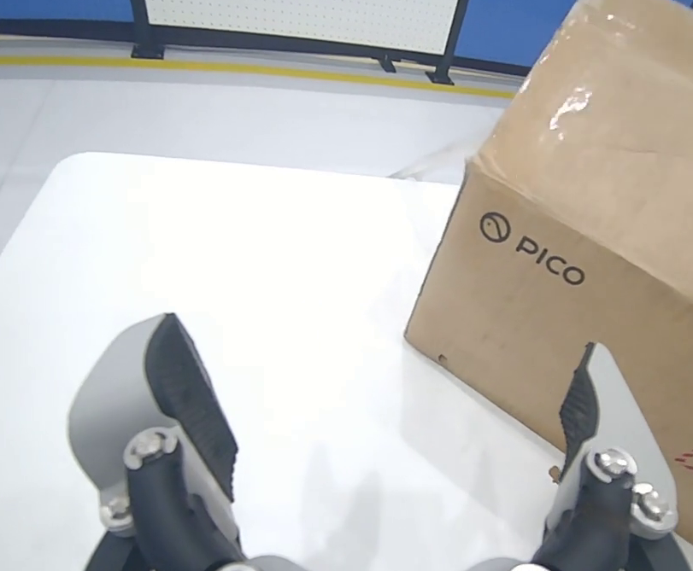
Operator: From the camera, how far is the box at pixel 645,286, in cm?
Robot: about 18.0 centimeters
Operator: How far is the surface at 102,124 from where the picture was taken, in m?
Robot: about 1.604 meters
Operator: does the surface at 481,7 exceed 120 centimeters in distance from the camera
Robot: yes
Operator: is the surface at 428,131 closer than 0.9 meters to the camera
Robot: no
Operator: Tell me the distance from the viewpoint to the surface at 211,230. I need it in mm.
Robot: about 395 millimeters
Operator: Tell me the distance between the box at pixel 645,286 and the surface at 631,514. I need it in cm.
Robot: about 14.7 centimeters
